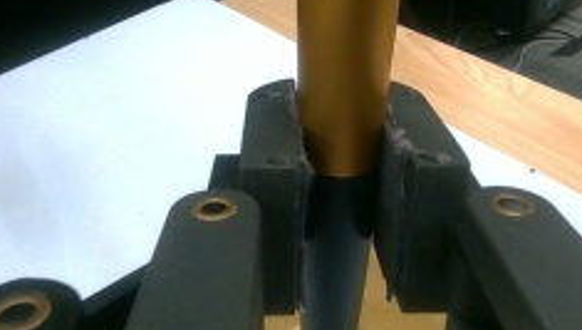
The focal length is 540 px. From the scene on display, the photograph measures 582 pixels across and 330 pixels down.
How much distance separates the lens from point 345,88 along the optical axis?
8.6cm

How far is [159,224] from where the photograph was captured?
32.5 centimetres

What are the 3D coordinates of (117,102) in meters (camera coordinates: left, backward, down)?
(0.138, -0.427, -0.050)

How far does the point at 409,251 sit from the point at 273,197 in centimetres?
2.3

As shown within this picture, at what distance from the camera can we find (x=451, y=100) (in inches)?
15.73

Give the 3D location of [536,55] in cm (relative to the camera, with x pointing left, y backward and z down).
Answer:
(-71.7, -155.8, -32.0)

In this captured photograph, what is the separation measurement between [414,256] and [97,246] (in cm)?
27.3

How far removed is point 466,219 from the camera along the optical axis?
0.07 metres

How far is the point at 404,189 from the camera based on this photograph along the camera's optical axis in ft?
0.27

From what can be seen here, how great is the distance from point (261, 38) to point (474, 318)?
41.8cm

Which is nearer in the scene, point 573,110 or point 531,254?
point 531,254

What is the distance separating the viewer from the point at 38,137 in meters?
0.41

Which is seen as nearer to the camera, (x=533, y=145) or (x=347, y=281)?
(x=347, y=281)

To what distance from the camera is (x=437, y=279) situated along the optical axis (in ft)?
0.28

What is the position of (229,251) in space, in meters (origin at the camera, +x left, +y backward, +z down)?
(0.007, -0.065, 0.010)

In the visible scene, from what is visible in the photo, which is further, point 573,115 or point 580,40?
point 580,40

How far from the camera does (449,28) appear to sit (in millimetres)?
1459

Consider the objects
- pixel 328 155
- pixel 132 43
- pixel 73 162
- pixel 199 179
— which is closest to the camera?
pixel 328 155

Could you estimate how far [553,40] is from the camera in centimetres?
160.2

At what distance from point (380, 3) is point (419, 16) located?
1472mm

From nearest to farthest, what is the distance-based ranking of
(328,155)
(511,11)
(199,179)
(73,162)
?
(328,155) → (199,179) → (73,162) → (511,11)

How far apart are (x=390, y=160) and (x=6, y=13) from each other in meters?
0.78

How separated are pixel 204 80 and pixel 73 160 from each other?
11.8 centimetres
